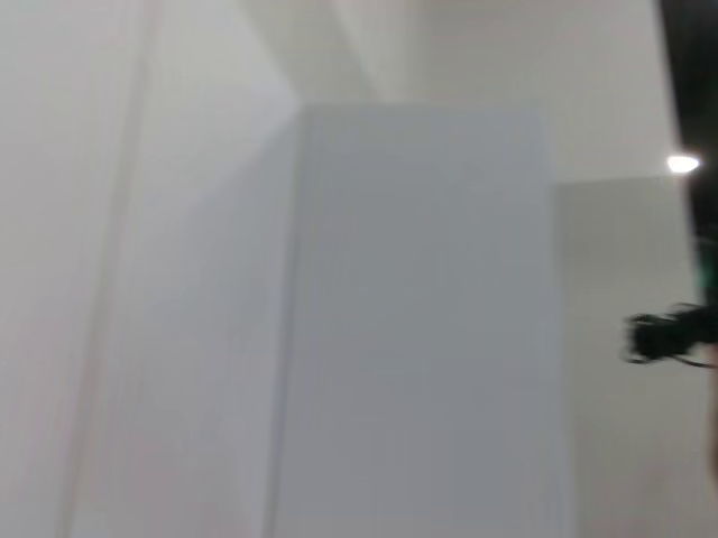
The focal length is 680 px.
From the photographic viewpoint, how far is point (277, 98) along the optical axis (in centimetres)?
108.6

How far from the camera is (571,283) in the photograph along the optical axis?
2.011 metres

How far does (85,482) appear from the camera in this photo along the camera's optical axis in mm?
567

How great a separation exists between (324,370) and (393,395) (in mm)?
103

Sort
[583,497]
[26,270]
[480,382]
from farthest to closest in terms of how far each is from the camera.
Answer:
[583,497] → [480,382] → [26,270]

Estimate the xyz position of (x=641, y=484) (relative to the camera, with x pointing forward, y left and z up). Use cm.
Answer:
(172.3, -72.2, -53.2)

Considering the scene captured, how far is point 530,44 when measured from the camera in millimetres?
2547

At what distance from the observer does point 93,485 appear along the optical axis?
0.576 meters

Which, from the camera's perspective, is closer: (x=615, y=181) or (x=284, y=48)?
(x=284, y=48)

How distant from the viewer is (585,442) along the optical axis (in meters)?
1.790

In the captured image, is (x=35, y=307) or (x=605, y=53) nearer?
(x=35, y=307)

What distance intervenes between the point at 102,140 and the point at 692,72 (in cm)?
596.0

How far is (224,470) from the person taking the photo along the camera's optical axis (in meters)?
0.803

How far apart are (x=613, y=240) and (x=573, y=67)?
0.759 metres

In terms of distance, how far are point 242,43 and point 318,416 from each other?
1.744ft

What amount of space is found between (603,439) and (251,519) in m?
1.214

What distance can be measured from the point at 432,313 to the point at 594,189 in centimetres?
138.3

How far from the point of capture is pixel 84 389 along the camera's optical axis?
0.574m

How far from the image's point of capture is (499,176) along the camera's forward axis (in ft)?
3.440

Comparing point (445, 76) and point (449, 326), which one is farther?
point (445, 76)

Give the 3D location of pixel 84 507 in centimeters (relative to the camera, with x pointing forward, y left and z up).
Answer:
(56.3, 21.8, -19.2)

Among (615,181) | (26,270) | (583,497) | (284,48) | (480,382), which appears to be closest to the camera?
(26,270)

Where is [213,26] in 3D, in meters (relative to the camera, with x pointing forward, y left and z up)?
(0.876, 0.175, 0.314)
